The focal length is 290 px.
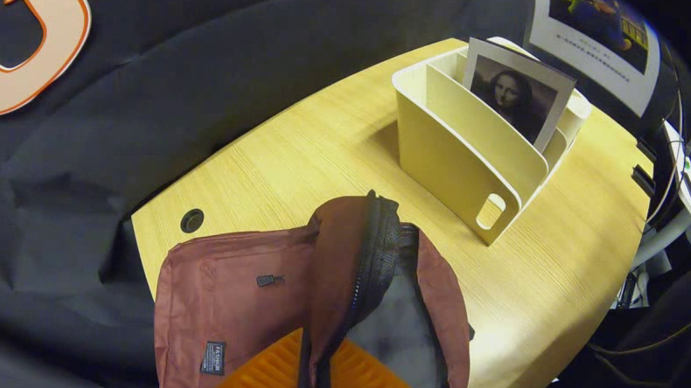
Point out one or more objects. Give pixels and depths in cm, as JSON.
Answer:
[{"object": "schoolbag", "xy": [239, 315], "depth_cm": 29.9}, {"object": "counter", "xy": [310, 157], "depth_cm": 53.2}, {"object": "bookshelf", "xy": [457, 136], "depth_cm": 31.2}]

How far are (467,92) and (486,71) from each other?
0.078 m

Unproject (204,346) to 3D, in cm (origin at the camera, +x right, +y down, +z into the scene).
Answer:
(-17.3, 21.6, 26.8)

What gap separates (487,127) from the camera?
349mm

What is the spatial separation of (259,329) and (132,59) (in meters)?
0.465

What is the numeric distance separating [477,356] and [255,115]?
63.8 centimetres

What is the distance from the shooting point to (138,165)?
423 mm

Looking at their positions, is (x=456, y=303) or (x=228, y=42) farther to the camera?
(x=228, y=42)

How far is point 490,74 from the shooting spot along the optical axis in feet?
1.153

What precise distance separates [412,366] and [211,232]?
0.409 metres

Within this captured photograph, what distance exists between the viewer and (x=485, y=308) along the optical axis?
0.340 meters

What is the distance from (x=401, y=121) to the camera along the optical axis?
1.303ft

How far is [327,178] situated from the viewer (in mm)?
499

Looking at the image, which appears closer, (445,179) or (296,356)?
(296,356)

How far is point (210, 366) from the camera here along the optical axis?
250 mm

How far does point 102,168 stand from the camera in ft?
1.181

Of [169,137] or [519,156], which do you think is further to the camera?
[169,137]

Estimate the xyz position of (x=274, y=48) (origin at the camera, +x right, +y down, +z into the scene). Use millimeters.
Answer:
(-119, -310, 442)
